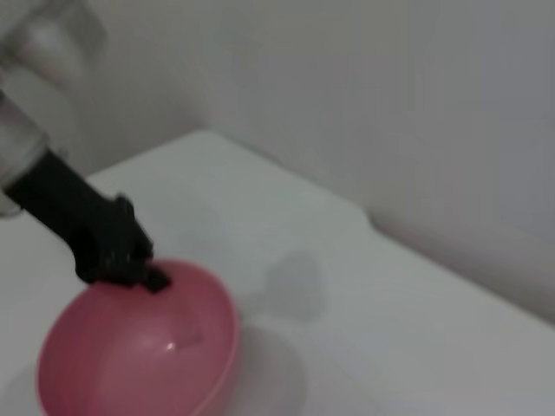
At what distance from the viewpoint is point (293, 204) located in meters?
0.62

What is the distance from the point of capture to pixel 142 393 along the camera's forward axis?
1.383 ft

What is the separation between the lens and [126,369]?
43.4 centimetres

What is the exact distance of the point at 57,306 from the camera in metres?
0.55

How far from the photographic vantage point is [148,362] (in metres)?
0.44

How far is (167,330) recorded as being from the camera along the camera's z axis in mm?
452

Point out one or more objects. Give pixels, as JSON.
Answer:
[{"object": "bowl", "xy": [139, 347]}]

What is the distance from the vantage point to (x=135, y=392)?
423mm
